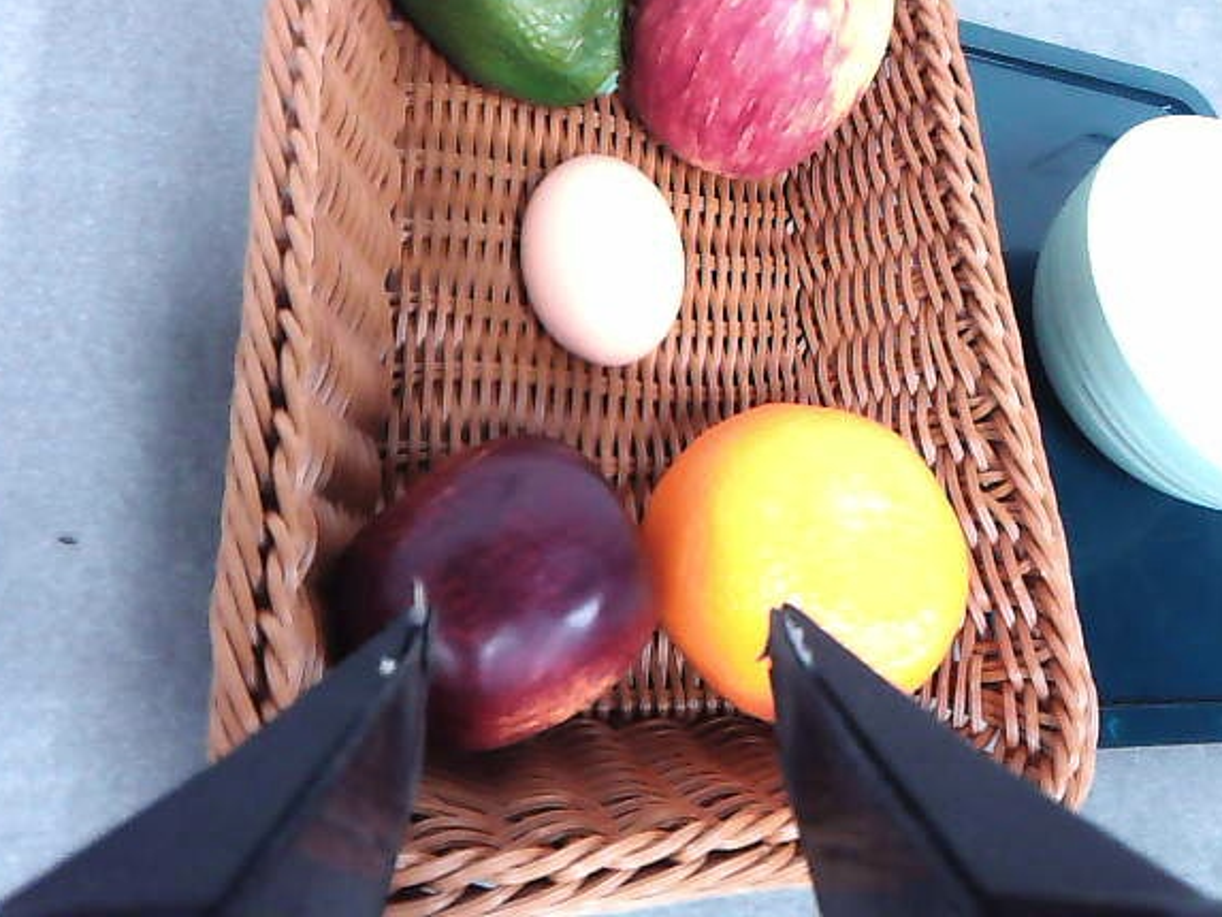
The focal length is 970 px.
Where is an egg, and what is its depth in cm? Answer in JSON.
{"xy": [600, 244], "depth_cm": 24.9}
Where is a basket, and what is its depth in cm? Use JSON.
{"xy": [847, 282], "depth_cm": 30.0}
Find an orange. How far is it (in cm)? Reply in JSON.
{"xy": [805, 506], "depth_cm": 21.7}
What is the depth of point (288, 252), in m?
0.20
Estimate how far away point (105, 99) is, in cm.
26.6
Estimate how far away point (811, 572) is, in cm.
21.2
